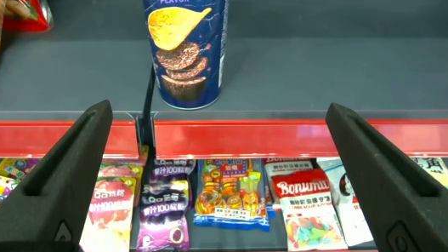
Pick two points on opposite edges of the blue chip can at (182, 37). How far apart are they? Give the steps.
Real size ≈ 6.5 cm
Edge pixels: (149, 37), (225, 37)
Size in pixels = 225 − 149 = 76 px
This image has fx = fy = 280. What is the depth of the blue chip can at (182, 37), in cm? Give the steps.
Distance from the camera = focal length × real size ÷ size in pixels = 280 × 6.5 ÷ 76 = 23.9 cm
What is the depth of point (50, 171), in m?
0.084
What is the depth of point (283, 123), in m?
0.267
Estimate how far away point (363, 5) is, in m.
0.432
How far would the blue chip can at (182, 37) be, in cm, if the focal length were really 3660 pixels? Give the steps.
Distance from the camera = focal length × real size ÷ size in pixels = 3660 × 6.5 ÷ 76 = 313.0 cm
